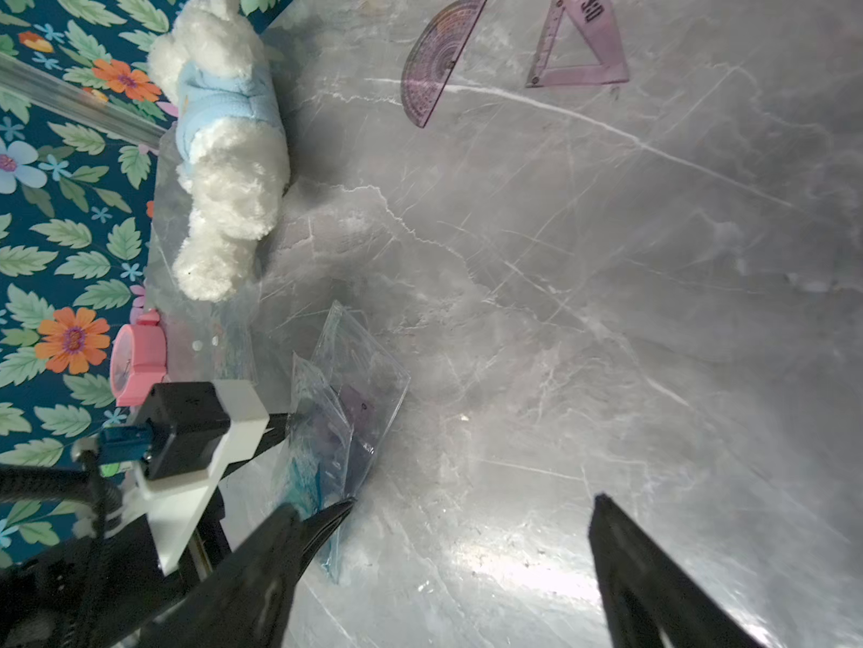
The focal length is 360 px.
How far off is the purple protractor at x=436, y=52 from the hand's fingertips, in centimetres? around 33.0 cm
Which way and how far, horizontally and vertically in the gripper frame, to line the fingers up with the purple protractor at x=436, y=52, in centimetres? left by 0.4 cm and up by 13.6 cm
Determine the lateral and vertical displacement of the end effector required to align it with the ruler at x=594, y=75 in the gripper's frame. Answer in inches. right by 3.7 in and up by 4.4 in
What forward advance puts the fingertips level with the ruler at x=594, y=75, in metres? around 0.201 m
